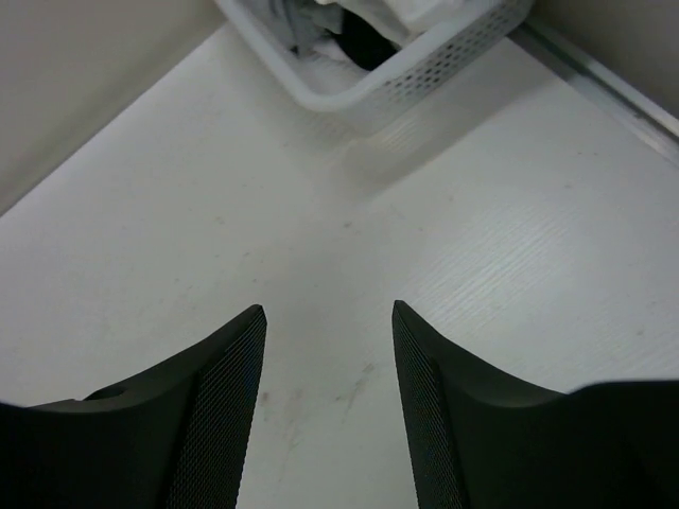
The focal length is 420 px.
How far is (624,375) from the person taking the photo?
11.21 inches

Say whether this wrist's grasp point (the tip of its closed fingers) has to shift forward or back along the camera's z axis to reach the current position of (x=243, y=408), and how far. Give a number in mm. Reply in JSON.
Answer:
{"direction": "back", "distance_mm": 30}

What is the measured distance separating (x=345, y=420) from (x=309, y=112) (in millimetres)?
302

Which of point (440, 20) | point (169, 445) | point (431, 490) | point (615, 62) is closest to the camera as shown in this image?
point (169, 445)

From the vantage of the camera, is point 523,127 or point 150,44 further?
point 150,44

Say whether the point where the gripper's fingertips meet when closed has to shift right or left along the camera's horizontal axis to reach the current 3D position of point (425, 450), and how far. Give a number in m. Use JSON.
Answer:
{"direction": "right", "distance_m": 0.025}

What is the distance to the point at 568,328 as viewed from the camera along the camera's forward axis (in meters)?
0.304

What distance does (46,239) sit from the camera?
20.11 inches

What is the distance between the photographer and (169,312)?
42.0cm

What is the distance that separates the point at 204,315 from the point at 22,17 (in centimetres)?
37.2

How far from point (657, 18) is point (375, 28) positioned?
217 millimetres

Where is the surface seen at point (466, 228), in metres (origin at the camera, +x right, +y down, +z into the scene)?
(0.105, -0.025, 0.349)

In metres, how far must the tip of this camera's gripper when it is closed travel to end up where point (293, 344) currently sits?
0.230

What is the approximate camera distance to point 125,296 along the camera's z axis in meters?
0.444

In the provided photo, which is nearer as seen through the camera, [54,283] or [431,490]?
[431,490]

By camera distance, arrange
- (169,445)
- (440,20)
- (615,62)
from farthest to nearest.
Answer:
1. (615,62)
2. (440,20)
3. (169,445)

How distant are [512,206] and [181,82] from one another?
1.373 feet

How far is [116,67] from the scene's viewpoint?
0.524 metres

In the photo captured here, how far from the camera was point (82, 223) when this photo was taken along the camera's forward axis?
1.634 feet

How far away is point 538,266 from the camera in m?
0.323

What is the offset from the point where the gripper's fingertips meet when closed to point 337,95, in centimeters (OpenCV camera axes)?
(0.3, -13.7, 15.2)

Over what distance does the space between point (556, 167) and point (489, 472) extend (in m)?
0.339

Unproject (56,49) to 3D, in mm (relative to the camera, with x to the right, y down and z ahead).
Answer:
(-327, -241, 474)

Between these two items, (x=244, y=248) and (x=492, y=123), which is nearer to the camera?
(x=492, y=123)

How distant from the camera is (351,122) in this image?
38.8 cm

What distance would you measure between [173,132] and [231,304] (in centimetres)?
23.5

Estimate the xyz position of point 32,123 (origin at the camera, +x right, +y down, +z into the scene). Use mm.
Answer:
(-391, -171, 521)
